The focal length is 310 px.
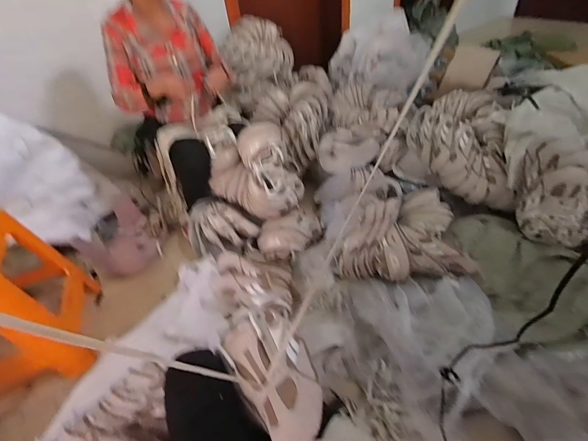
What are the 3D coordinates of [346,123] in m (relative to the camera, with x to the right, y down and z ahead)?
(0.255, -0.474, 1.529)

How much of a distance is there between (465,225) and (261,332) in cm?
90.0

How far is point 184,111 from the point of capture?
4.000 feet

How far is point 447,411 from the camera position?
75.0cm

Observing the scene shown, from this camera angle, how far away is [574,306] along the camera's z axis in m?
0.846

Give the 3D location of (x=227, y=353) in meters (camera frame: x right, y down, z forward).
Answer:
(-0.115, 0.232, 0.544)

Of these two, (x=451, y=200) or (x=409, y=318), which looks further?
(x=451, y=200)

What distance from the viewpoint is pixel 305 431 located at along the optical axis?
446 millimetres

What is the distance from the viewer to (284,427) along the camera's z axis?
0.447 metres

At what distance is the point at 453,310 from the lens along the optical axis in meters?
0.826

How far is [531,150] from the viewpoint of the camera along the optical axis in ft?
3.353

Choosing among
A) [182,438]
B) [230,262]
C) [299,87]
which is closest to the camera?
[182,438]

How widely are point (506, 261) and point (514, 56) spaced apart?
1561mm

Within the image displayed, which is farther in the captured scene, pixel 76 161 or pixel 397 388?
pixel 76 161

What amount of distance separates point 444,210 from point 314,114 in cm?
72.1

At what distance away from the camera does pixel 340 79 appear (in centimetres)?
204.7

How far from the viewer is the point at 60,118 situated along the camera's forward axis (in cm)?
157.9

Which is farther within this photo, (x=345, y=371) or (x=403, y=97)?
(x=403, y=97)

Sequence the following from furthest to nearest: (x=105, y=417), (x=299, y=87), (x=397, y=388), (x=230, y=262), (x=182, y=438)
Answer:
(x=299, y=87), (x=230, y=262), (x=397, y=388), (x=105, y=417), (x=182, y=438)

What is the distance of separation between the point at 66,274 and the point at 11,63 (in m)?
1.120

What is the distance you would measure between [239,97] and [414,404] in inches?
58.11

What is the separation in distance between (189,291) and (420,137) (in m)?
1.078

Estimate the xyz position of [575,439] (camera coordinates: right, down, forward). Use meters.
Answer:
(0.581, 0.452, 0.644)
